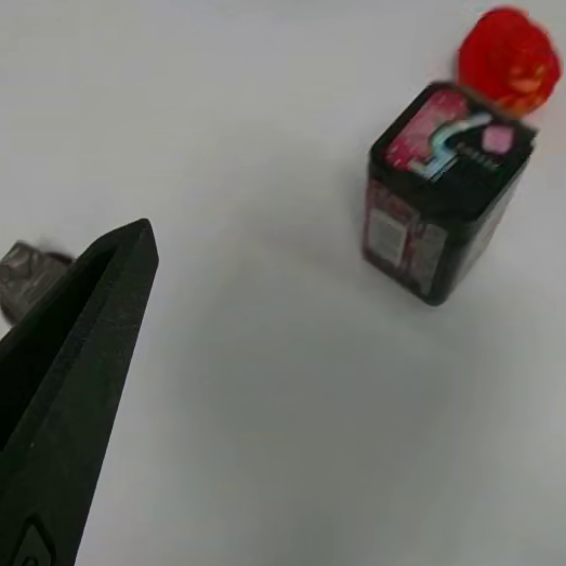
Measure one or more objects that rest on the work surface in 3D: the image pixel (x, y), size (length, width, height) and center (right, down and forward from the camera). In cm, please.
1. black box: [443, 176], [4.6, 4.4, 8.2], [5.6, -2.4, 25.4] cm

